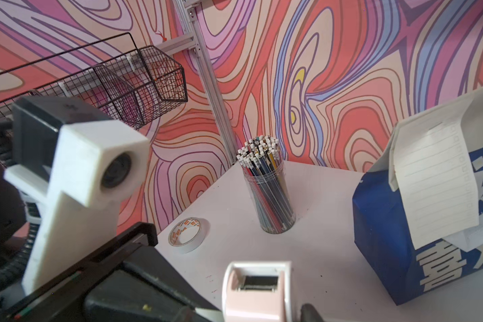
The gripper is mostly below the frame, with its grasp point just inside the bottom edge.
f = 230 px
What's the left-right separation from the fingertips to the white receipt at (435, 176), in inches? 7.5 inches right
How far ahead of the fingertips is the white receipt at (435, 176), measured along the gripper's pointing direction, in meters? approximately 0.152 meters
